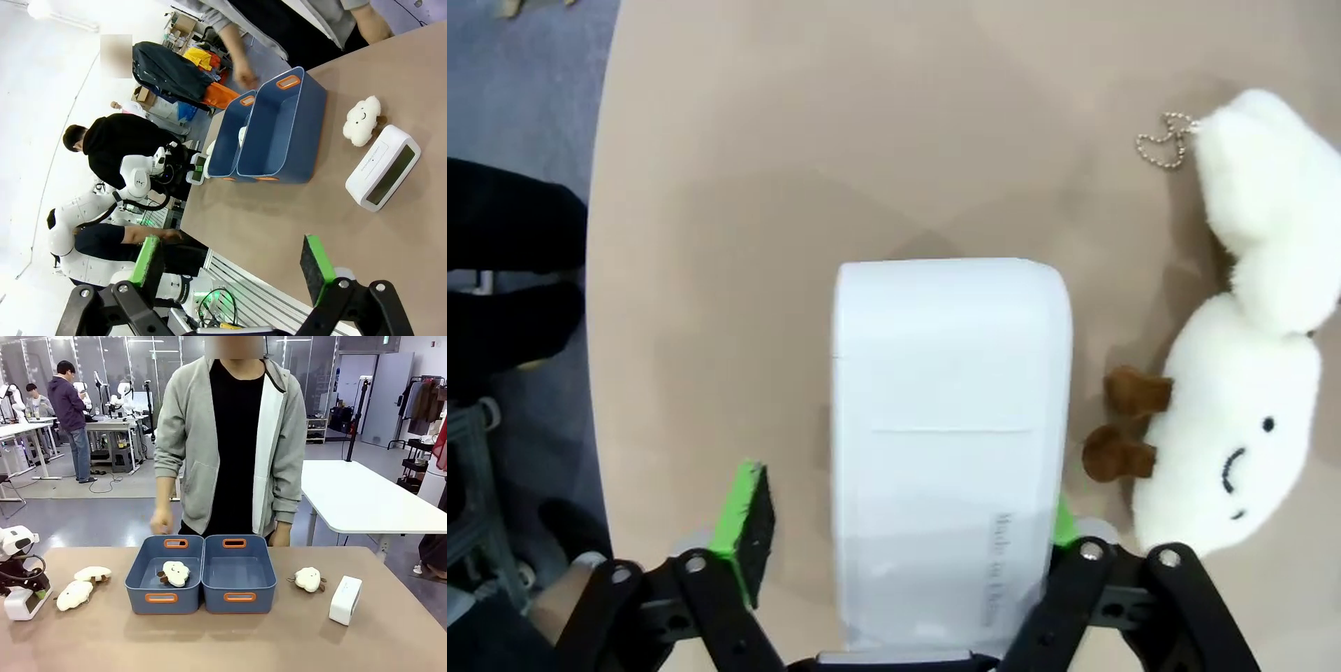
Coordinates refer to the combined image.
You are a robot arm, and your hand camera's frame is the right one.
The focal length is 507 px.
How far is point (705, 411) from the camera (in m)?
0.170
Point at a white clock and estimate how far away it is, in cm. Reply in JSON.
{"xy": [950, 448], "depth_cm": 9.7}
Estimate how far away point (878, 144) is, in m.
0.159
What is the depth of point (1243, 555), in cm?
19.0
